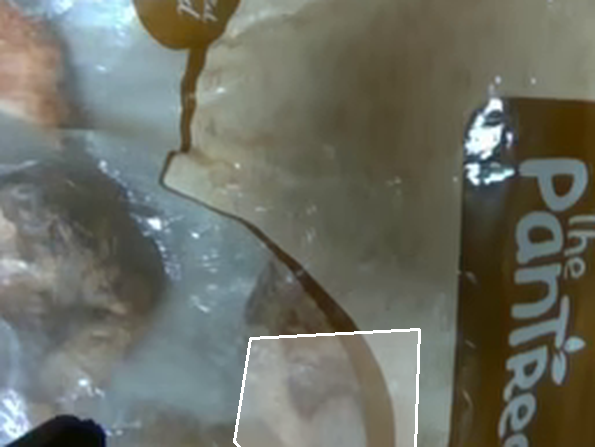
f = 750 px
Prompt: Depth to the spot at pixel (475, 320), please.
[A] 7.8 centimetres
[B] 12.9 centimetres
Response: [B]

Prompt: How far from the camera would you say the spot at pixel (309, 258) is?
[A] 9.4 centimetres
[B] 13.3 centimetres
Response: [B]

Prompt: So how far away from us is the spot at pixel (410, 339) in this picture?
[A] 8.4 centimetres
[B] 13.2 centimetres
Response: [B]

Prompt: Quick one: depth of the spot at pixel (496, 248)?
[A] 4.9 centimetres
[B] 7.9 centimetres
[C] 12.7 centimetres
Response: [C]

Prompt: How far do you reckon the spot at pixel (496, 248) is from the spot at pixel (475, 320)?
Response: 1.3 centimetres

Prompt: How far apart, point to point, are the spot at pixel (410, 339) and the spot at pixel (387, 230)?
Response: 2.0 centimetres

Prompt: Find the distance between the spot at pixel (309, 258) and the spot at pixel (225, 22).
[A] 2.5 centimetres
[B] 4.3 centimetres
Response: [B]

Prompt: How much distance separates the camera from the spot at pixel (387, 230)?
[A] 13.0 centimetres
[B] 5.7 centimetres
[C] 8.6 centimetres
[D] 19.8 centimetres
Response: [A]

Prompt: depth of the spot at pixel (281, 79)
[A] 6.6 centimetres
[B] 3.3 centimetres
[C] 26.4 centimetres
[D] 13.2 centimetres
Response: [D]

